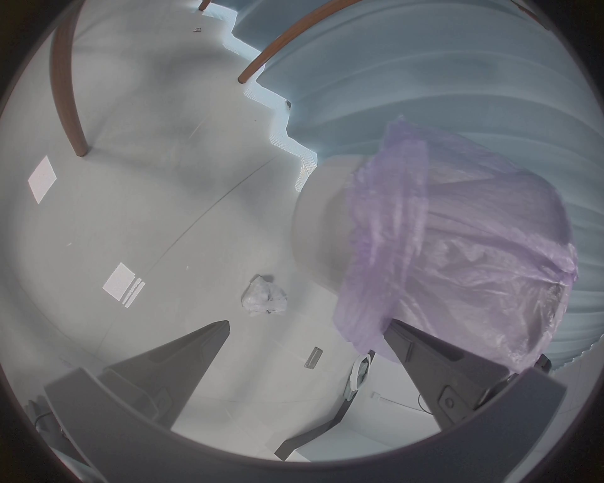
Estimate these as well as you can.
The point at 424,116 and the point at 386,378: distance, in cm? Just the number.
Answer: 217.0
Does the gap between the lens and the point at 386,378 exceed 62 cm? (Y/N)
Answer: Y.
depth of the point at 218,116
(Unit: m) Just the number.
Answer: 0.311
